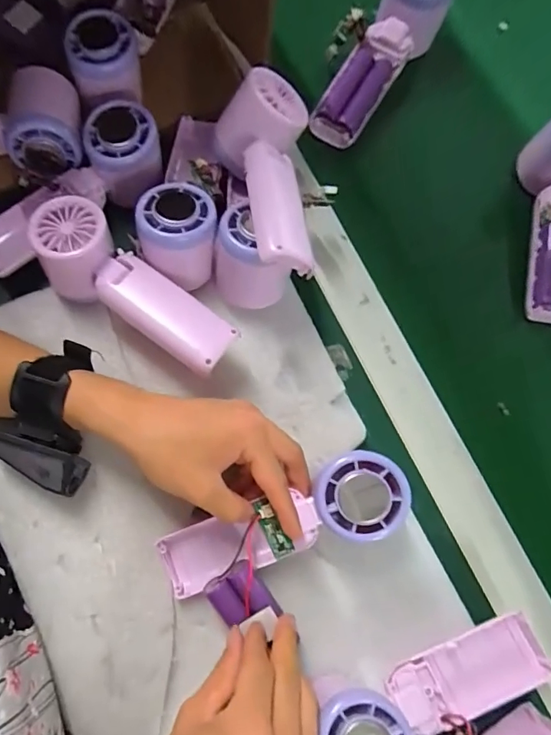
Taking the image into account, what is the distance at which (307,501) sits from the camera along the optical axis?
0.999ft

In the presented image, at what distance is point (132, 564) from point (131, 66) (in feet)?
1.211

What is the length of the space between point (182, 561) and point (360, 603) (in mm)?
129

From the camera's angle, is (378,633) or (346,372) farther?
(346,372)

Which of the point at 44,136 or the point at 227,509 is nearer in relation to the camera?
the point at 227,509

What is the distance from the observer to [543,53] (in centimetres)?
82.6

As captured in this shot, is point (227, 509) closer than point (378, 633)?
Yes

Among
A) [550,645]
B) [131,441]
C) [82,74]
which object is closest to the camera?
[131,441]

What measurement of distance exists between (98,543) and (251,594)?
0.112 metres

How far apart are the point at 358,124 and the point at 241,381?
25.3 cm

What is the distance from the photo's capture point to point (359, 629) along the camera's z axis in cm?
30.9

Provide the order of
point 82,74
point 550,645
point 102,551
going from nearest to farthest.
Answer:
point 102,551 → point 550,645 → point 82,74

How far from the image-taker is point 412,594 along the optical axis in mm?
319

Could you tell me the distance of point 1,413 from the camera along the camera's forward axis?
28.7cm

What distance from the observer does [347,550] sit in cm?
32.2

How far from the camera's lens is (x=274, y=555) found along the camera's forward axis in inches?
11.73

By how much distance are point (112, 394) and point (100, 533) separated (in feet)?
0.342

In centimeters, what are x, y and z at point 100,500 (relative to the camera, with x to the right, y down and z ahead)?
(-12.8, 9.9, 30.5)

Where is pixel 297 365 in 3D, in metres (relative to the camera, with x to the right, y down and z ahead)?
(0.013, 0.004, 0.366)

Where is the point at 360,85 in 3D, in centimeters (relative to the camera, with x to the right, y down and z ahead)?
(6.5, -23.4, 45.8)

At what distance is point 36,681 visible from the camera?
0.235 metres

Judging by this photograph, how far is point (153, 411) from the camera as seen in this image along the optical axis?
0.271 meters

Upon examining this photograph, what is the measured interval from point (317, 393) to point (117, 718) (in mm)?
265
